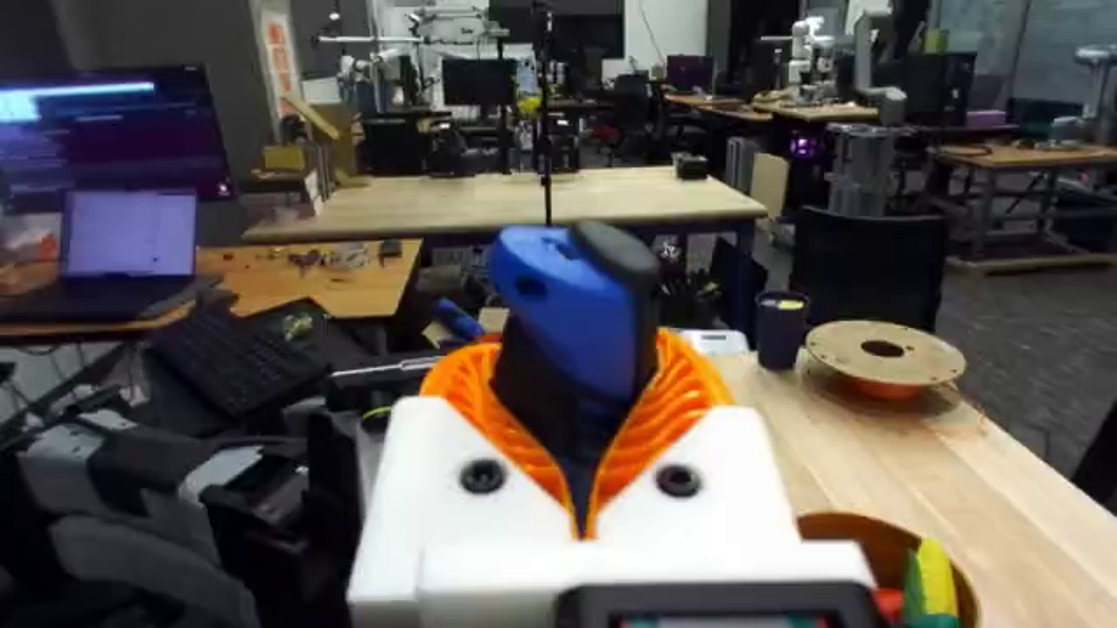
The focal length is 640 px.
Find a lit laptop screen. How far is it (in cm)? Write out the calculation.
Pixel: (131, 236)
Endpoints: (63, 234), (194, 234)
Size in pixels = 194 - 63 = 131 px
Physical size ≈ 37.9 cm
Distance from the camera = focal length × physical size / size in pixels = 640 × 37.9 / 131 = 185.2 cm
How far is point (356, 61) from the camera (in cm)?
544.6
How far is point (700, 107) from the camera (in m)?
5.104
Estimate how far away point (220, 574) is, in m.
0.406
